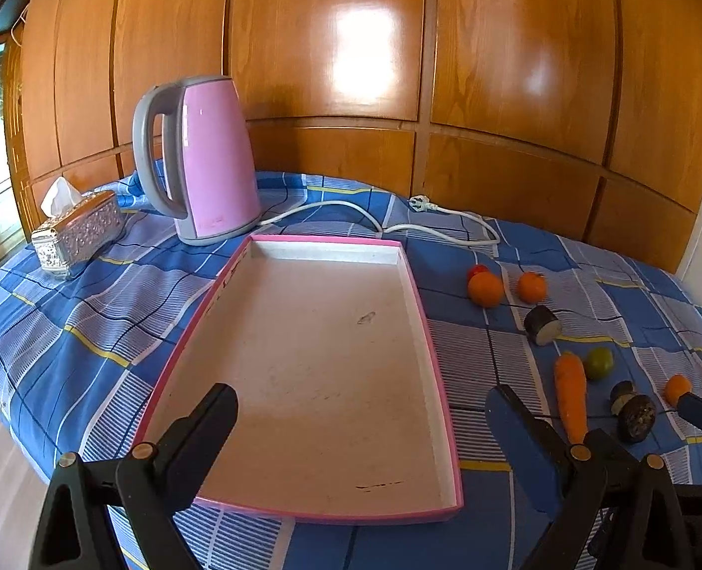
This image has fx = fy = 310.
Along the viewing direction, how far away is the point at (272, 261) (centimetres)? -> 35.5 centimetres.
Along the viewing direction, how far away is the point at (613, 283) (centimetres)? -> 36.2 centimetres.
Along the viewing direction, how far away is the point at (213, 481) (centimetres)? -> 14.2 centimetres.
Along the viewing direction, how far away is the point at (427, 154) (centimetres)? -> 49.9 centimetres.
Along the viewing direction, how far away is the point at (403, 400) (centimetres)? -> 20.4 centimetres.
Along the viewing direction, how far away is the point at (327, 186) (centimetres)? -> 53.8 centimetres.
